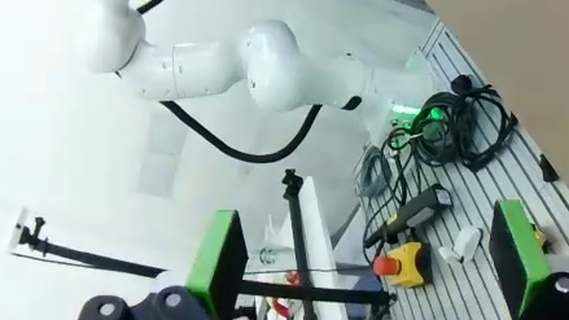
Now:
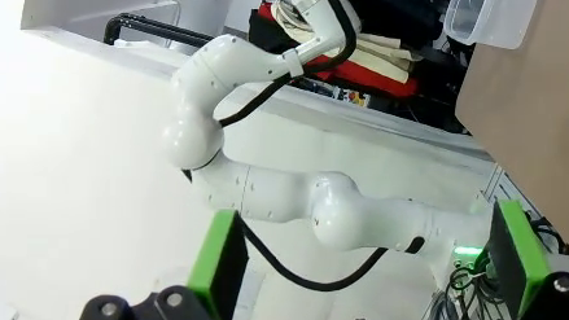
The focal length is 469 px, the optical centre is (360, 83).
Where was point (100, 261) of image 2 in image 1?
[27, 119]
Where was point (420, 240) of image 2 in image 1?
[358, 99]
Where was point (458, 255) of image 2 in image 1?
[395, 114]
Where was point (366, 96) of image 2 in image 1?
out of view
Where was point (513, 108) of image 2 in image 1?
out of view
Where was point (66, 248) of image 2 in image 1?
out of view
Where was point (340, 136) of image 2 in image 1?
out of view
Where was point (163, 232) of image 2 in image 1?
[88, 82]
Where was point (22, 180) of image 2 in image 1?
out of view
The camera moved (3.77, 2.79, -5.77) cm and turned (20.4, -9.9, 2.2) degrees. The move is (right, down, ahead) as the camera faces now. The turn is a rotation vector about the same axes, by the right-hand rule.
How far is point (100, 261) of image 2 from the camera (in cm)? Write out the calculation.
Match in image 1: (27, 119)
Lens distortion: too large to triangulate
Depth ≈ 209.7 cm
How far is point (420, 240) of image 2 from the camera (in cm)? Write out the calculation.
Match in image 1: (358, 99)
Lens distortion: too large to triangulate
Depth ≈ 92.2 cm
